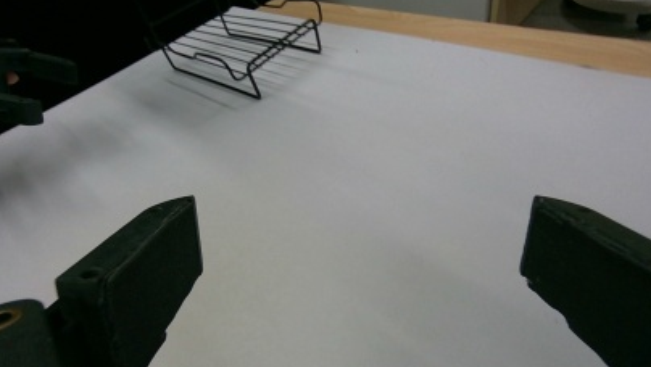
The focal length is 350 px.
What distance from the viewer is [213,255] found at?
0.846 ft

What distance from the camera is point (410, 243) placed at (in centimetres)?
22.9

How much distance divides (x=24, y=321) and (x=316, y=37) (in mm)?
430

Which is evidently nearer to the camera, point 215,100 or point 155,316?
point 155,316

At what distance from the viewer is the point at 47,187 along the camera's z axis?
0.367 meters

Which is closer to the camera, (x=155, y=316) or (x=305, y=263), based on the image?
(x=155, y=316)

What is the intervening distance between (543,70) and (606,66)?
63 millimetres

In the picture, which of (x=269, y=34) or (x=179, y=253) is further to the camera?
(x=269, y=34)

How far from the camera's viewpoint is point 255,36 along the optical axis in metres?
0.517

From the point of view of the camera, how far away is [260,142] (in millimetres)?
340

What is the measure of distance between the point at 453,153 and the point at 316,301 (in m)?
0.155

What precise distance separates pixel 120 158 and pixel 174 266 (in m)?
0.355

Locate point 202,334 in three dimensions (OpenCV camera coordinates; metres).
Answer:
(-0.077, 0.094, 0.217)

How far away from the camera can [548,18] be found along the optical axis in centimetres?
150.0

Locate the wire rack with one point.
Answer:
(244, 41)

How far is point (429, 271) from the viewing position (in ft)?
0.698

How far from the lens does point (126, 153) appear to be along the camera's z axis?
0.379 meters

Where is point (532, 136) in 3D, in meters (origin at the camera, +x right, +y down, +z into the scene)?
(0.161, -0.037, 0.269)
